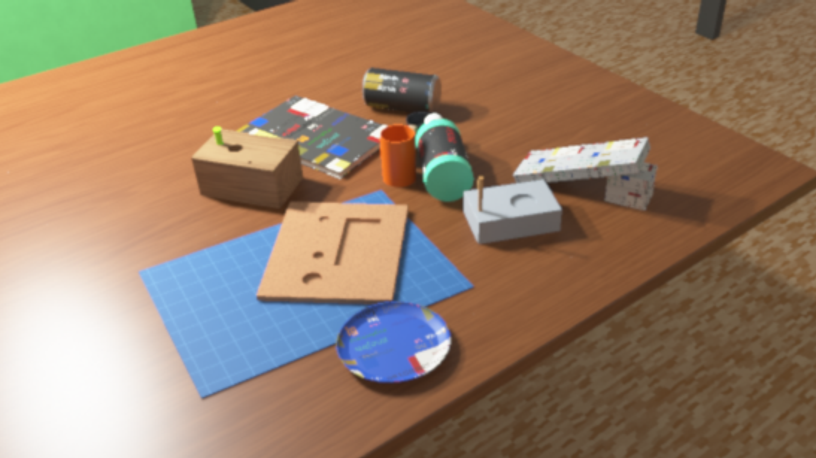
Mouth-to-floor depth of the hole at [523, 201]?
5 mm
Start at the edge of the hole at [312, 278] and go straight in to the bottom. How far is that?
7 mm
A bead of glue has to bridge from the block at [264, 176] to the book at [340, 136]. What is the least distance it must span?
26 mm
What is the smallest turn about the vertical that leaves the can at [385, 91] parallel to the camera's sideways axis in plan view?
18°
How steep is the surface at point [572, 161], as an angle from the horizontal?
20°
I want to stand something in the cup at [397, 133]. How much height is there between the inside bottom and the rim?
74 mm
